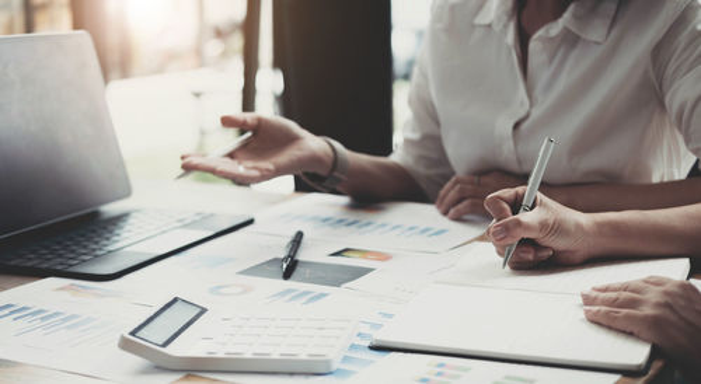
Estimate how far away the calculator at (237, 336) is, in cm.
80.4
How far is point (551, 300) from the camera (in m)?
0.862
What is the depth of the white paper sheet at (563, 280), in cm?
101.7
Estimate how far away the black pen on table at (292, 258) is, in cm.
113.4
